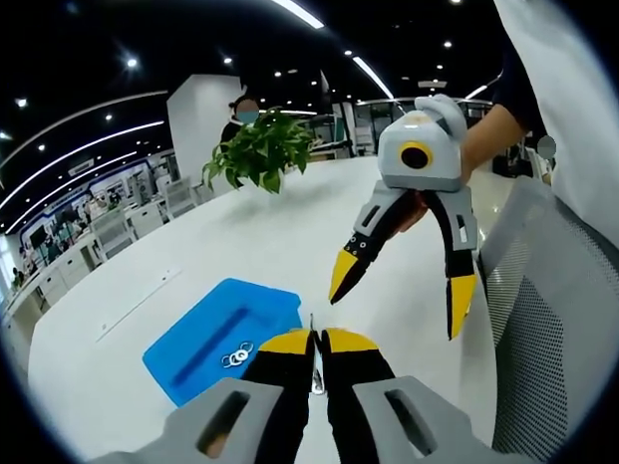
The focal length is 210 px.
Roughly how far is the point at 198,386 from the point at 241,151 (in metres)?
0.620

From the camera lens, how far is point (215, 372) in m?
0.181

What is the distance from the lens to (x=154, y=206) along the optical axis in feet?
6.824

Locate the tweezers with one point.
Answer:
(314, 358)

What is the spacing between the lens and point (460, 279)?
0.124m

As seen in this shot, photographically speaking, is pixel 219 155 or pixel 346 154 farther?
pixel 346 154

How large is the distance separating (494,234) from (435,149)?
241mm

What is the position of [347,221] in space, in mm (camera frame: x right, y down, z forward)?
(92, -26, 507)

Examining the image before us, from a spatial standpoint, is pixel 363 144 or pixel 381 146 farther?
pixel 363 144

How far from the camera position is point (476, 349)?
14.1 centimetres

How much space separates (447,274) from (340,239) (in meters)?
0.294

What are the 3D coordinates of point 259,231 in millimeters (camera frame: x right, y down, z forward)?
(-133, -2, 552)

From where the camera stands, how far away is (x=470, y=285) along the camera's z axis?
11.7 centimetres

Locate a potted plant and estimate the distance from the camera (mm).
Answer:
[260,148], 576 mm

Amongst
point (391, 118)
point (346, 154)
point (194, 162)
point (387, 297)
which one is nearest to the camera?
point (387, 297)

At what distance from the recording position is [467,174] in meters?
0.189

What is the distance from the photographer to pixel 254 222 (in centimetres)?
62.5

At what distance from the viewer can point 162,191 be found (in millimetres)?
2318

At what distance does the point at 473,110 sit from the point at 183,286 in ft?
23.272
